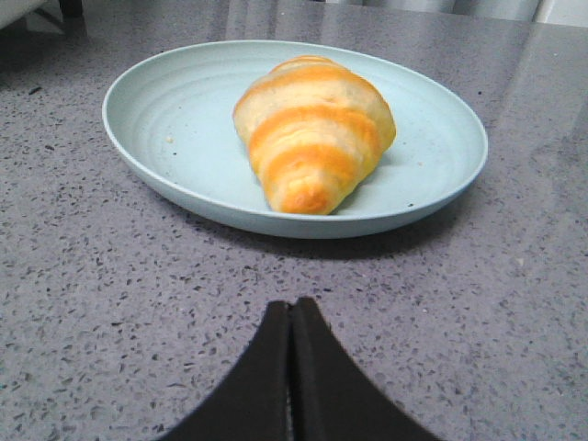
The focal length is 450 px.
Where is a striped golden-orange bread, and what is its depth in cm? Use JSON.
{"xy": [315, 126], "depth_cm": 20.6}
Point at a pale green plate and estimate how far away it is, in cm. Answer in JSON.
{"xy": [168, 107], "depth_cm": 27.6}
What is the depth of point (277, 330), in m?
0.095
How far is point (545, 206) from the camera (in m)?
0.243
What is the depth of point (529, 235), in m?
0.221
